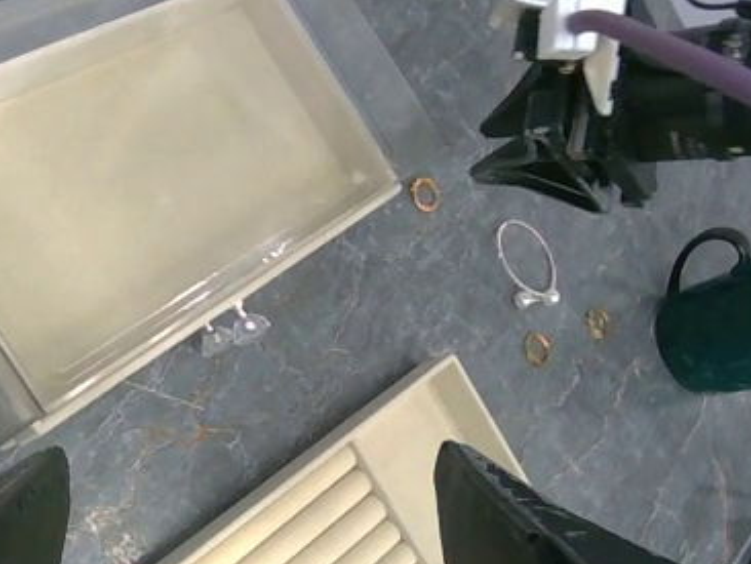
1. Should the operator aim the camera further right or left to push the lidded box at (105, 175) out of the frame sooner?
right
2. Is the lidded box at (105, 175) most distant from the right or left edge of the photo?
right
